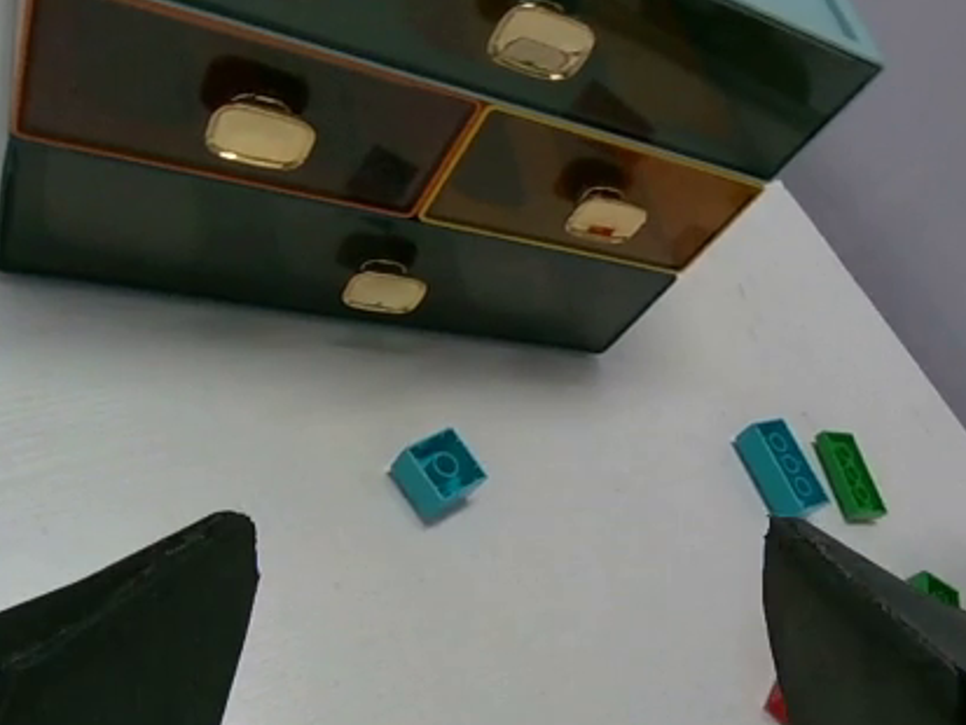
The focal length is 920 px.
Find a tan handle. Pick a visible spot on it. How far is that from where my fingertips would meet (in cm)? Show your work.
Where the fingertips would meet: at (503, 535), depth ≈ 14.9 cm
Tan handle: at (541, 43), depth ≈ 34.6 cm
Forward = object depth − fingertip depth = 34.6 − 14.9 = 19.7 cm
Right of the fingertips ≈ 0.7 cm
Down from the fingertips ≈ -16.4 cm
Distance = √(forward² + right² + down²) = √(19.7² + 0.7² + (-16.4)²) = 25.6 cm
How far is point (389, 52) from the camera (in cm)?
34.0
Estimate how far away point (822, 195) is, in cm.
86.9
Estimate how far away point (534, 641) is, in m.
0.439
